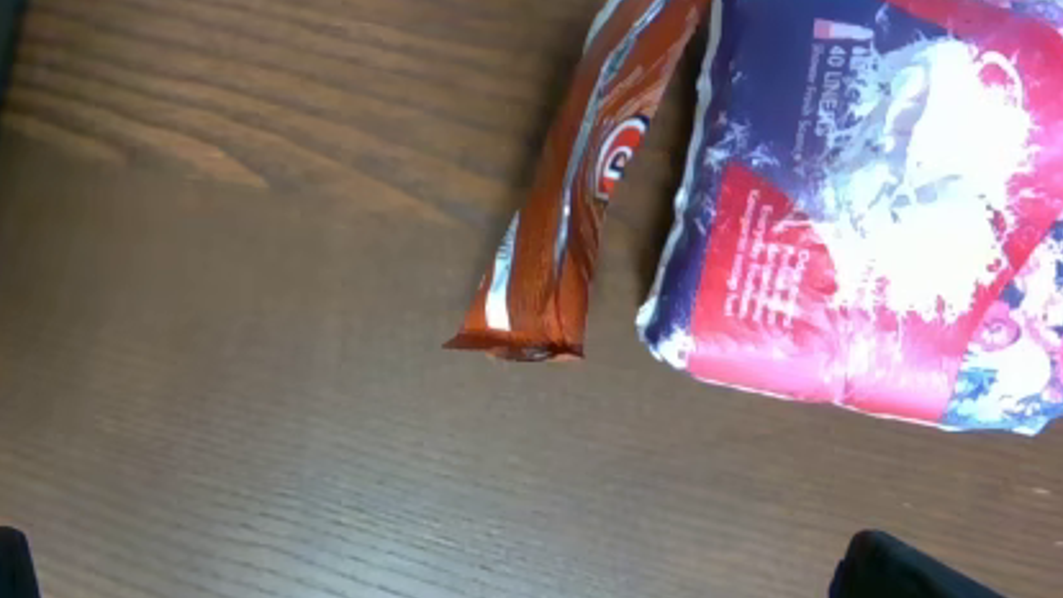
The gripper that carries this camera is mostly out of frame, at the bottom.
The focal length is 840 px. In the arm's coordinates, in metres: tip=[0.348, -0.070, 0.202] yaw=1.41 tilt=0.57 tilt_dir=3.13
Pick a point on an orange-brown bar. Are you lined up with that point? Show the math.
Orange-brown bar: at (522, 319)
Going straight down, the gripper lands at: (477, 438)
Gap right in the picture ≈ 0.015 m
Gap up in the picture ≈ 0.041 m
Picture right, in the arm's axes = (cos(yaw), sin(yaw)) = (cos(1.41), sin(1.41)) = (0.160, 0.987)
Picture up, in the arm's axes = (-sin(yaw), cos(yaw)) = (-0.987, 0.160)
Move = gap right × picture right + gap up × picture up = 0.015 × (0.160, 0.987) + 0.041 × (-0.987, 0.160) = (-0.038, 0.021) m
Target = tip + move = (0.348, -0.070) + (-0.038, 0.021) = (0.310, -0.049) m
Length of the move = √((-0.038)² + 0.021²) = 0.043 m
Lined up (within 0.02 m)? 0.043 ≥ 0.02, so no
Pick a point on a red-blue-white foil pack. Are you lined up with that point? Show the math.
Red-blue-white foil pack: at (899, 204)
Going straight down, the gripper lands at: (477, 438)
Gap right in the picture ≈ 0.123 m
Gap up in the picture ≈ 0.074 m
Picture right, in the arm's axes = (cos(yaw), sin(yaw)) = (cos(1.41), sin(1.41)) = (0.160, 0.987)
Picture up, in the arm's axes = (-sin(yaw), cos(yaw)) = (-0.987, 0.160)
Move = gap right × picture right + gap up × picture up = 0.123 × (0.160, 0.987) + 0.074 × (-0.987, 0.160) = (-0.053, 0.133) m
Target = tip + move = (0.348, -0.070) + (-0.053, 0.133) = (0.295, 0.063) m
Length of the move = √((-0.053)² + 0.133²) = 0.143 m
Lined up (within 0.02 m)? 0.143 ≥ 0.02, so no
